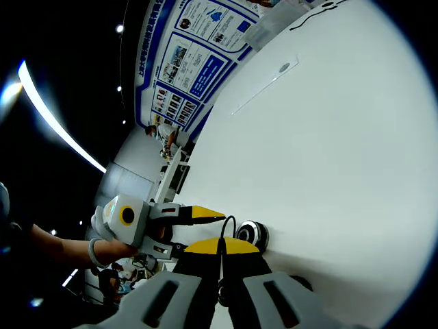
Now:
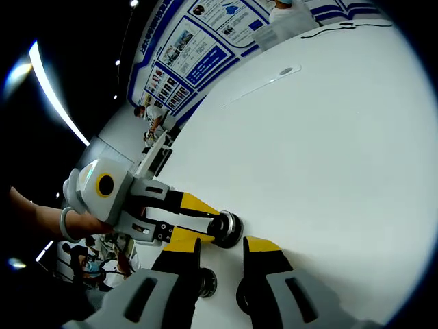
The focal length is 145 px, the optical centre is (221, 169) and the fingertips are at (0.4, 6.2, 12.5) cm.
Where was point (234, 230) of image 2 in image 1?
[260, 238]
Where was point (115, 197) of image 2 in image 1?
[137, 224]
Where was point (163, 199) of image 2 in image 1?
[178, 215]
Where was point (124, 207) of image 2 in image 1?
[145, 231]
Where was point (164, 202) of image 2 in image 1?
[179, 217]
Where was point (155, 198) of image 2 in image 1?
[170, 216]
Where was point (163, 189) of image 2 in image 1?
[176, 208]
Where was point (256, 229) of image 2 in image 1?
[281, 236]
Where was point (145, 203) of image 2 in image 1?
[163, 223]
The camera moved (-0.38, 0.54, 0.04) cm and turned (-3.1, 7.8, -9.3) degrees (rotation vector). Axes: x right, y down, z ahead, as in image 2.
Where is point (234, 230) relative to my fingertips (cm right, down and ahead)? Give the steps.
Same point in image 1: (260, 238)
Lens distortion: too large to triangulate
Depth by eye ≈ 14.3 cm
Right of the camera ≈ 1.3 cm
Down from the camera ≈ 6.4 cm
From the fingertips = (right, down, depth) - fingertips = (1.3, 6.4, 14.3) - (0.4, 6.2, 12.5) = (0.9, 0.2, 1.8) cm
Would closing now pinch that exact spot? no
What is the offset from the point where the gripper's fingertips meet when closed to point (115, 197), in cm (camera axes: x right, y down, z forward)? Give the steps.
Same point in image 1: (137, 224)
Lens distortion: too large to triangulate
Depth by eye ≈ 13.1 cm
Right of the camera ≈ -12.2 cm
Down from the camera ≈ 3.2 cm
From the fingertips = (right, down, depth) - fingertips = (-12.2, 3.2, 13.1) - (0.4, 6.2, 12.5) = (-12.6, -3.0, 0.6) cm
Would closing now pinch that exact spot? no
